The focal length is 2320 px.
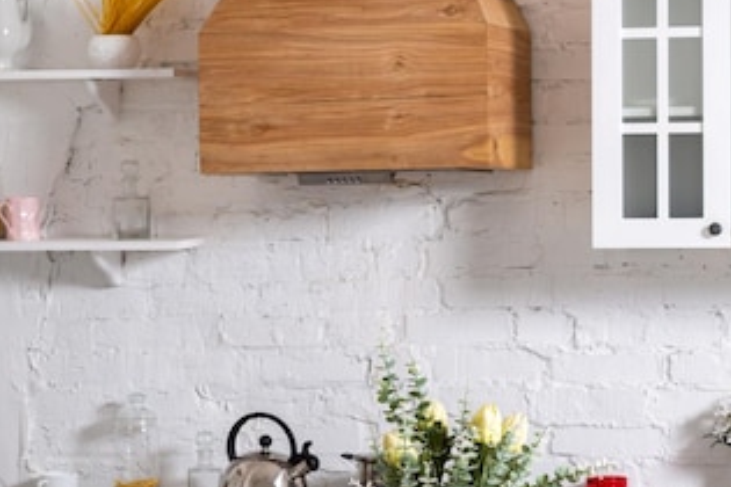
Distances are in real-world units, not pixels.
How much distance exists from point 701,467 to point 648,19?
1.09m

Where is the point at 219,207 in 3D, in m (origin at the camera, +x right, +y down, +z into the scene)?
(-0.37, -0.09, 5.85)

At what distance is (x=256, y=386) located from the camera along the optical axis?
5808 mm

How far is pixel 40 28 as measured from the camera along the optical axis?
5.97m

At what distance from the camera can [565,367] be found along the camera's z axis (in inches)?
221

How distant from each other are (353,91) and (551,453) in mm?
1034

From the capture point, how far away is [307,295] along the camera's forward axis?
578 cm

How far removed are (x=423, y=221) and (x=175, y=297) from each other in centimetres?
68

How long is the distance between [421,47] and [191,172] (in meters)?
0.86

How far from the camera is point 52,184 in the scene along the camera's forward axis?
595 centimetres

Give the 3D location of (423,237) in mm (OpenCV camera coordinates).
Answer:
(143, -14, 5703)

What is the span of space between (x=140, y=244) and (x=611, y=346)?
1.17m

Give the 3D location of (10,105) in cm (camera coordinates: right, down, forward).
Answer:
(-91, -36, 598)

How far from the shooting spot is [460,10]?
17.2 ft

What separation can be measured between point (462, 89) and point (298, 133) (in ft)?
1.33

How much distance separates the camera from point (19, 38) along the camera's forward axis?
5851mm

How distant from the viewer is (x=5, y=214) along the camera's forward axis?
5797 millimetres

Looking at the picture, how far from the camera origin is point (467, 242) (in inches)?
223
